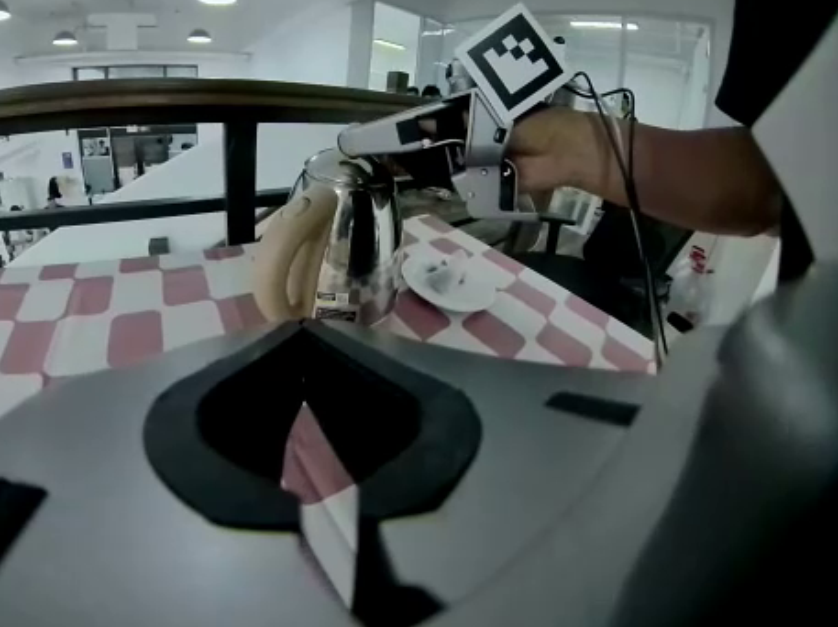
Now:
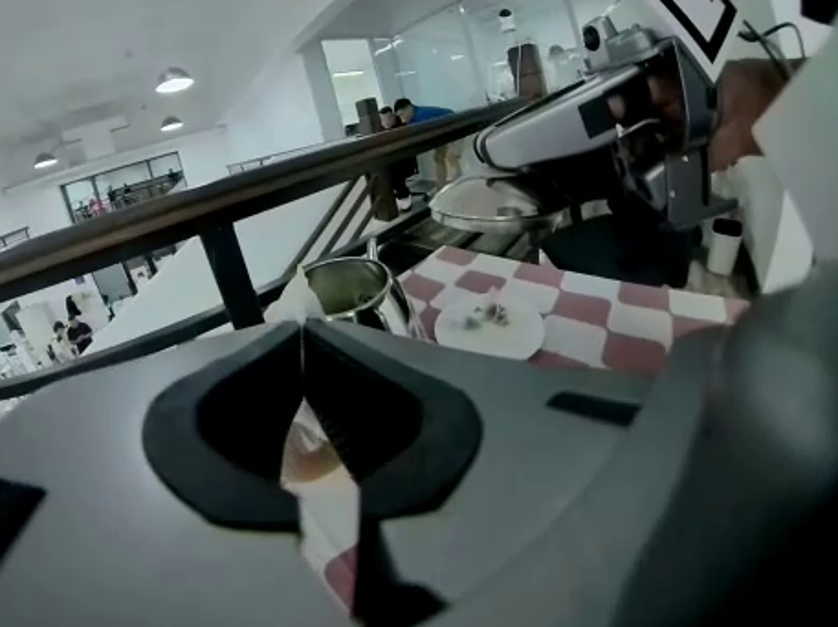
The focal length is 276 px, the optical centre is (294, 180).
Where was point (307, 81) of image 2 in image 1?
[348, 36]
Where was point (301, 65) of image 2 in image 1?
[348, 17]
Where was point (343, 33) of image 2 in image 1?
[398, 3]
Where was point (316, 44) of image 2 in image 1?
[368, 3]
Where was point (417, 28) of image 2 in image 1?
[471, 24]
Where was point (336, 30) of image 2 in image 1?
out of view
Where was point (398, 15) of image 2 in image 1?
[457, 5]
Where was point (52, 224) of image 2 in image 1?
hidden
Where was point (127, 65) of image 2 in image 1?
out of view
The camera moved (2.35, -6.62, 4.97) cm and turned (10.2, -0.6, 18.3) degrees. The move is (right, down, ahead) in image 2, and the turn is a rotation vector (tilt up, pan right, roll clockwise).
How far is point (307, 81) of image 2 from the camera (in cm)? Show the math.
In image 1: (348, 36)
Lens distortion: too large to triangulate
Estimated depth ≈ 335.3 cm
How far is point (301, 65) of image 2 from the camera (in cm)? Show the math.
In image 1: (348, 17)
Lens distortion: too large to triangulate
Estimated depth ≈ 332.5 cm
